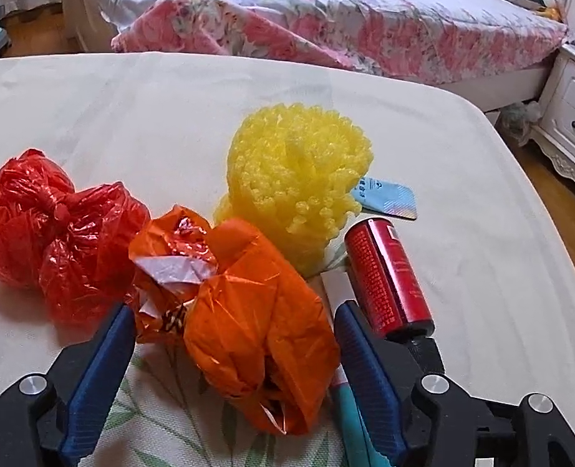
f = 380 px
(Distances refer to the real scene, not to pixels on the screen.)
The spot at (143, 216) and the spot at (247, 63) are 8.2 inches apart.
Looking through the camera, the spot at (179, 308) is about 4.2 inches away.
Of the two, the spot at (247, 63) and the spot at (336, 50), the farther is the spot at (336, 50).
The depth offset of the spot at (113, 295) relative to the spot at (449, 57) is -27.5 inches.
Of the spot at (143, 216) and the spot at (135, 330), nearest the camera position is the spot at (135, 330).
